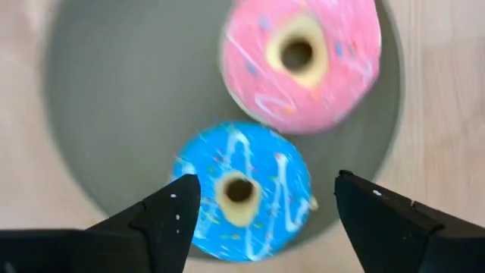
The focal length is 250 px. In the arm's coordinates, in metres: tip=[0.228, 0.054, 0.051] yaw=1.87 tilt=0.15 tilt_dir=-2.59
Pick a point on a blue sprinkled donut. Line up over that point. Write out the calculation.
Blue sprinkled donut: pixel (242, 189)
Going straight down, the gripper lands at: (263, 153)
Error right in the picture: about -0.013 m
Error up in the picture: about -0.024 m
Picture right, in the arm's axes = (cos(yaw), sin(yaw)) = (cos(1.87), sin(1.87)) = (-0.295, 0.956)
Picture up, in the arm's axes = (-sin(yaw), cos(yaw)) = (-0.956, -0.295)
Move = error right * picture right + error up * picture up = -0.013 * (-0.295, 0.956) + (-0.024) * (-0.956, -0.295) = (0.027, -0.005) m
Goal = tip + move = (0.228, 0.054) + (0.027, -0.005) = (0.255, 0.049) m
Length of the move = sqrt(0.027^2 + (-0.005)^2) = 0.027 m
Already lined up (within 0.02 m)? 0.027 >= 0.02, so no
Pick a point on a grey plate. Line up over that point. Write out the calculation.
Grey plate: pixel (114, 98)
Going straight down, the gripper lands at: (263, 153)
Error right in the picture: about -0.098 m
Error up in the picture: about 0.031 m
Picture right, in the arm's axes = (cos(yaw), sin(yaw)) = (cos(1.87), sin(1.87)) = (-0.295, 0.956)
Picture up, in the arm's axes = (-sin(yaw), cos(yaw)) = (-0.956, -0.295)
Move = error right * picture right + error up * picture up = -0.098 * (-0.295, 0.956) + 0.031 * (-0.956, -0.295) = (-0.001, -0.103) m
Goal = tip + move = (0.228, 0.054) + (-0.001, -0.103) = (0.227, -0.049) m
Length of the move = sqrt((-0.001)^2 + (-0.103)^2) = 0.103 m
Already lined up (within 0.02 m)? 0.103 >= 0.02, so no
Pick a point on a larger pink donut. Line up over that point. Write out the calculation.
Larger pink donut: pixel (304, 61)
Going straight down, the gripper lands at: (263, 153)
Error right in the picture: about 0.022 m
Error up in the picture: about 0.054 m
Picture right, in the arm's axes = (cos(yaw), sin(yaw)) = (cos(1.87), sin(1.87)) = (-0.295, 0.956)
Picture up, in the arm's axes = (-sin(yaw), cos(yaw)) = (-0.956, -0.295)
Move = error right * picture right + error up * picture up = 0.022 * (-0.295, 0.956) + 0.054 * (-0.956, -0.295) = (-0.058, 0.005) m
Goal = tip + move = (0.228, 0.054) + (-0.058, 0.005) = (0.170, 0.059) m
Length of the move = sqrt((-0.058)^2 + 0.005^2) = 0.058 m
Already lined up (within 0.02 m)? 0.058 >= 0.02, so no
